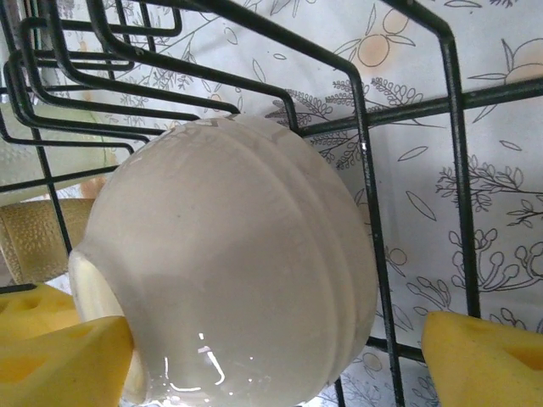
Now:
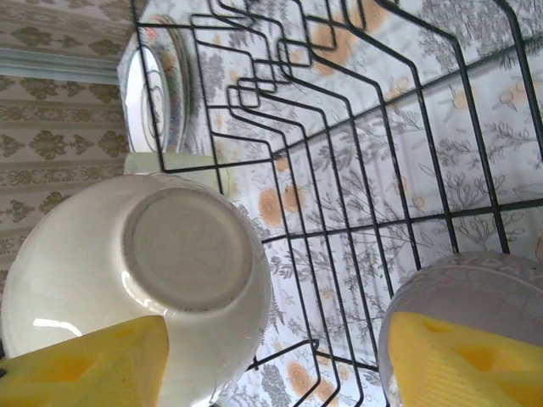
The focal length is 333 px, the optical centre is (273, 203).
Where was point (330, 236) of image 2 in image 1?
hidden
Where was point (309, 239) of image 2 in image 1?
hidden
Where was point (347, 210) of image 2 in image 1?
hidden
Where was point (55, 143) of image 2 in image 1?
out of view
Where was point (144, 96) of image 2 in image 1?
out of view
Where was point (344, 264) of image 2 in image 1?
hidden
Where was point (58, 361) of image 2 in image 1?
on the gripper
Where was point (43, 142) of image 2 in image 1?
out of view
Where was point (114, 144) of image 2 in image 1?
out of view
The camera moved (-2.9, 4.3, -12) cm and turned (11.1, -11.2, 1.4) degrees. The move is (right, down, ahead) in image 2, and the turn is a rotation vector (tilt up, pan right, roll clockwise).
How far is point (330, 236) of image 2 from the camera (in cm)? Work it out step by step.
Match in image 1: hidden, so can't triangulate
Estimated depth ≈ 30.2 cm
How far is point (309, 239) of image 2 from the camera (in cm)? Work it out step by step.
Match in image 1: hidden, so can't triangulate
Estimated depth ≈ 32.4 cm
